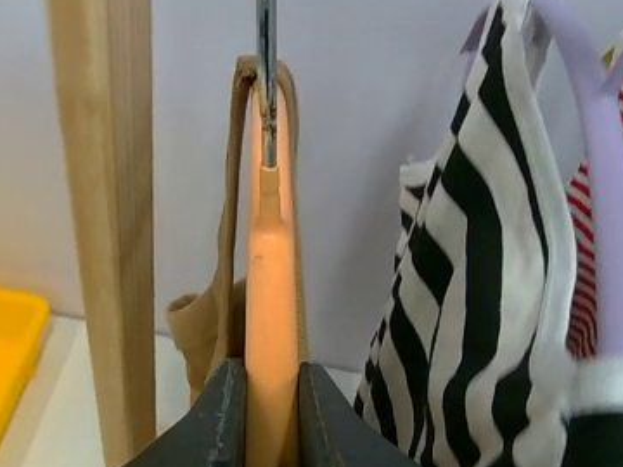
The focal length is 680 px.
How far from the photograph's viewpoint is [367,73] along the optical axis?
49.5 cm

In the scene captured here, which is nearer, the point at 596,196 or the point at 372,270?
the point at 596,196

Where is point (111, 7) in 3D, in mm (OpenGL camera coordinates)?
(-55, 62, -188)

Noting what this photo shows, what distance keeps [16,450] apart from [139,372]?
0.36 metres

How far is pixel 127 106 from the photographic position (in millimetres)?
219

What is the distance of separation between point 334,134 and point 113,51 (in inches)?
13.53

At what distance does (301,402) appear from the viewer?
0.388 feet

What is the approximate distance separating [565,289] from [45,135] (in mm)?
451

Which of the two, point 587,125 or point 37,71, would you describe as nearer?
point 587,125

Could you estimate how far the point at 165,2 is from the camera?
0.48 meters

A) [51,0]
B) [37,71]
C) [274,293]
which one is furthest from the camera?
[37,71]

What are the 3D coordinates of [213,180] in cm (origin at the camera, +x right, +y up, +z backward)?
(-8.2, 4.3, -57.1)

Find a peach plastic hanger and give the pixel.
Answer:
(270, 258)

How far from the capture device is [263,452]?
0.12 meters

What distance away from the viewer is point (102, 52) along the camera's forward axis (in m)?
0.19

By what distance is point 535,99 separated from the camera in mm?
290

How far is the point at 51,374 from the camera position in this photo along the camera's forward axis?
66.2 cm

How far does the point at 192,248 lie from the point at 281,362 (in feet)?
1.66
